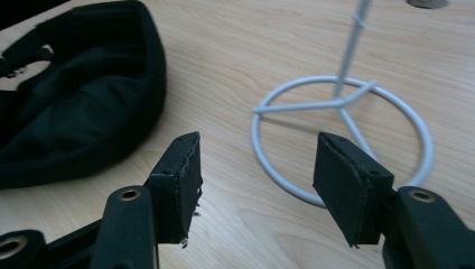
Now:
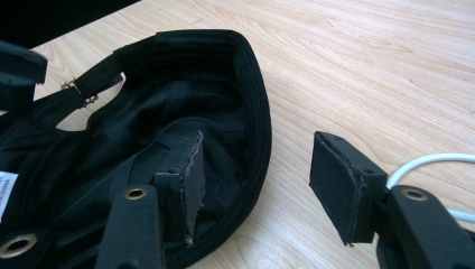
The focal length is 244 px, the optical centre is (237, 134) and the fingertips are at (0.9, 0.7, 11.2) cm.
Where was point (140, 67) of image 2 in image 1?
[65, 40]
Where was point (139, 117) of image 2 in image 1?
[61, 75]
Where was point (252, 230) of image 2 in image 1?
[157, 147]
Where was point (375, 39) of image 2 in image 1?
[274, 9]
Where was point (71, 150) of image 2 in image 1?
[2, 106]
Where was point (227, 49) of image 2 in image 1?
[134, 17]
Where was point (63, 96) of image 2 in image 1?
out of view
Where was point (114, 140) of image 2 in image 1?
[40, 96]
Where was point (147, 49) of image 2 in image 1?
[67, 23]
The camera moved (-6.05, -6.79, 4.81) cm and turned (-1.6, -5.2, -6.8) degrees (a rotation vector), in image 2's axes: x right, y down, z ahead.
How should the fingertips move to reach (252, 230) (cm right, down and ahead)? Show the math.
Match in image 1: (157, 147)
Lens distortion: small
Without the rotation = (157, 147) rotated by (1.6, 5.2, 6.8) degrees = (180, 132)
Parallax in y = 132 − 230 = -98 px
Pixels from centre = 132 − 134 = -2 px
Depth = (focal length × move down − pixels from centre × move ahead) / parallax = (244 × (-6.79) − (-2) × 4.81) / (-98) = (-1656.76 − (-9.62)) / (-98) = -1647.14 / (-98) = 16.8 cm
Right of the camera = (x − centre x) × depth / focal length = (252 − 237) × 16.8 / 244 = 1.0 cm
Down from the camera = (y − centre y) × depth / focal length = (230 − 134) × 16.8 / 244 = 6.6 cm
From the fingertips = (right, down, depth) − fingertips = (1.0, 6.6, 16.8) − (0.9, 0.7, 11.2) = (0.1, 5.9, 5.6) cm
Is that point where the fingertips would close? no
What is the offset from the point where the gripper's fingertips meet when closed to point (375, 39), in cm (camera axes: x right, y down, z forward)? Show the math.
Match in image 1: (274, 9)
Lens distortion: small
Without the rotation = (274, 9) rotated by (1.6, 5.2, 6.8) degrees = (313, 4)
Parallax in x = 313 − 375 = -62 px
Pixels from centre = 313 − 237 = 76 px
Depth = (focal length × move right − pixels from centre × move ahead) / parallax = (244 × (-6.05) − 76 × 4.81) / (-62) = (-1476.2 − 365.56) / (-62) = -1841.76 / (-62) = 29.7 cm
Right of the camera ≈ 17.0 cm
Down from the camera ≈ -11.6 cm
From the fingertips = (right, down, depth) − fingertips = (17.0, -11.6, 29.7) − (0.9, 0.7, 11.2) = (16.1, -12.3, 18.5) cm
Is that point where the fingertips would close? no
